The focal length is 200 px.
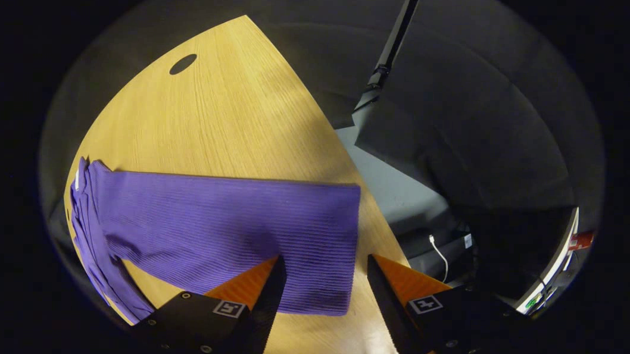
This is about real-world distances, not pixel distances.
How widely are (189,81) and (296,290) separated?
31.0cm

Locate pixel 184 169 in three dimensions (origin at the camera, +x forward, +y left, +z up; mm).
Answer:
(162, 133, 8)

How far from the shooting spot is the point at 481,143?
0.385m

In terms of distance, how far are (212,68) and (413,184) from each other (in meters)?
1.001

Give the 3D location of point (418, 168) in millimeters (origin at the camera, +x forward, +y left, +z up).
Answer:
(790, -480, 48)

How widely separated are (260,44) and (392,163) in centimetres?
87.4

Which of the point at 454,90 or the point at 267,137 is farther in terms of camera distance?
the point at 454,90

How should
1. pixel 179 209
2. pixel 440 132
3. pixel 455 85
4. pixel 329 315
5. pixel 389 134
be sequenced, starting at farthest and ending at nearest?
pixel 389 134 > pixel 440 132 > pixel 455 85 > pixel 179 209 > pixel 329 315

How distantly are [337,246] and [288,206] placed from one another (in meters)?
0.053

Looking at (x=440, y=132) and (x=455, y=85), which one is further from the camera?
(x=440, y=132)

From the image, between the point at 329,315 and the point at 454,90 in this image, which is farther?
the point at 454,90

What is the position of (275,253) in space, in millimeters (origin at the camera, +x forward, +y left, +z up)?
(139, 32, -69)

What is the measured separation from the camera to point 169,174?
163 mm

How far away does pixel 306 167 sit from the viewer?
0.517 ft

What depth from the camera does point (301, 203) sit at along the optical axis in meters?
0.149

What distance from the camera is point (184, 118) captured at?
177mm

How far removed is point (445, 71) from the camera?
0.325 m

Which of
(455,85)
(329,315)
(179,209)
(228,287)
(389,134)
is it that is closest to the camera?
(228,287)

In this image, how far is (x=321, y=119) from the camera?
167 mm

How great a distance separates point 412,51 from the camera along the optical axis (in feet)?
1.142

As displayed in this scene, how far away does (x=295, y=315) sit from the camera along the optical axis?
12.9 cm

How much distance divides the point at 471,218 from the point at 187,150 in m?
1.018

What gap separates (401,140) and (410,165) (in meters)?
0.172
